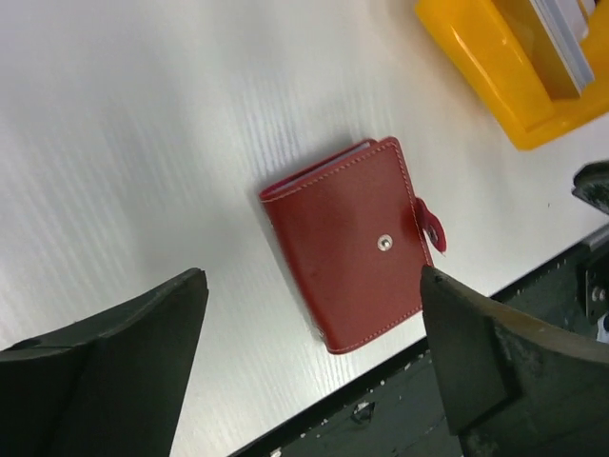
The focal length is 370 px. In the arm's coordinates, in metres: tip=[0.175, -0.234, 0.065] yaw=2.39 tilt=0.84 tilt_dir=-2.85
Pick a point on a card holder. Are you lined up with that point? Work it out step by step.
Card holder: at (349, 221)
Spot straight below the gripper: (263, 250)
Error right in the picture ≈ 0.040 m
Error up in the picture ≈ 0.016 m
Picture right, in the arm's axes = (cos(yaw), sin(yaw)) = (cos(2.39), sin(2.39)) = (-0.731, 0.683)
Picture up, in the arm's axes = (-sin(yaw), cos(yaw)) = (-0.683, -0.731)
Move = error right × picture right + error up × picture up = 0.040 × (-0.731, 0.683) + 0.016 × (-0.683, -0.731) = (-0.040, 0.016) m
Goal = tip + move = (0.175, -0.234) + (-0.040, 0.016) = (0.135, -0.218) m
Distance to move = √((-0.040)² + 0.016²) = 0.043 m
Lined up (within 0.02 m)? 0.043 ≥ 0.02, so no
